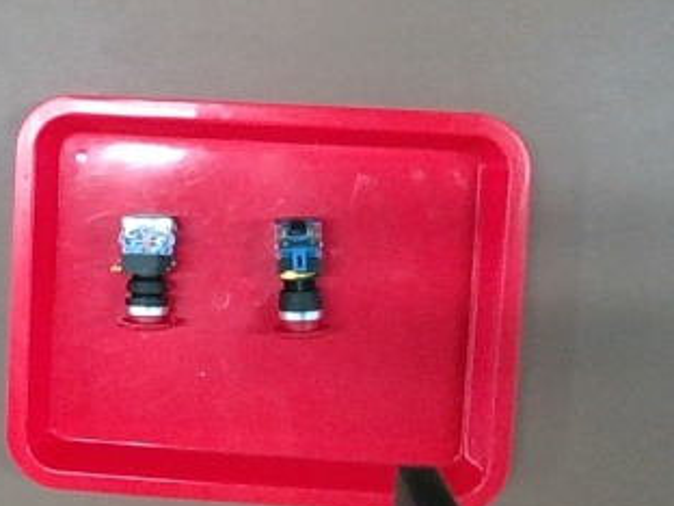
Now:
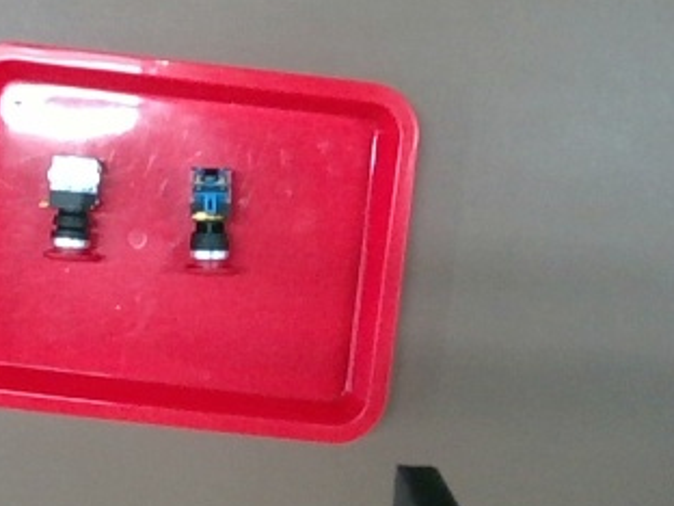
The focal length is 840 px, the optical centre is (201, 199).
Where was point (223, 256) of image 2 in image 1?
[316, 316]
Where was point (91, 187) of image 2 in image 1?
[167, 248]
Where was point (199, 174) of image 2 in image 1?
[285, 227]
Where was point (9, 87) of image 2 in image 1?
[70, 142]
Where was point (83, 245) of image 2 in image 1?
[161, 312]
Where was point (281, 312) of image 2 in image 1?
[384, 372]
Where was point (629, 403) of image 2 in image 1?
out of view
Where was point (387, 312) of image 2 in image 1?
[506, 370]
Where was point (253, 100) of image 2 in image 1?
[340, 139]
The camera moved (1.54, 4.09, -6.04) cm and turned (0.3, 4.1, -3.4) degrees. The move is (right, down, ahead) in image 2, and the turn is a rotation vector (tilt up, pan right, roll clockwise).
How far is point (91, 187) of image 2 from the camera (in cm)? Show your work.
Same point in image 1: (167, 248)
Lens distortion: small
With the camera's turn undone = (167, 248) rotated by (-0.3, -4.1, 3.4) degrees = (104, 249)
Parallax in y = 249 − 187 = 62 px
Pixels from centre = 249 − 199 = 50 px
Depth = (focal length × move down − pixels from centre × move ahead) / parallax = (840 × 4.09 − 50 × (-6.04)) / 62 = (3435.6 − (-302)) / 62 = 3737.6 / 62 = 60.3 cm
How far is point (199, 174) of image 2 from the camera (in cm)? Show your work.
Same point in image 1: (285, 227)
Lens distortion: small
With the camera's turn undone = (285, 227) rotated by (-0.3, -4.1, 3.4) degrees = (223, 234)
Parallax in y = 234 − 174 = 60 px
Pixels from centre = 234 − 199 = 35 px
Depth = (focal length × move down − pixels from centre × move ahead) / parallax = (840 × 4.09 − 35 × (-6.04)) / 60 = (3435.6 − (-211.4)) / 60 = 3647 / 60 = 60.8 cm
